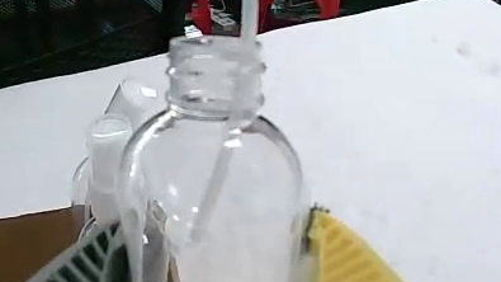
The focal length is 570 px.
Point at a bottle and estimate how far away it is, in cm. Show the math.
Position in the image: (209, 172)
Opposite edges: (123, 223), (303, 223)
Span in the image = 303 - 123 = 180 px
Real span ≈ 4.0 cm
Distance from the camera = focal length * real span / span in the image = 570 * 4.0 / 180 = 12.7 cm
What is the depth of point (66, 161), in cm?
45.1
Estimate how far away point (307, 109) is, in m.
0.505
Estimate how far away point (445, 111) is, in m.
0.508
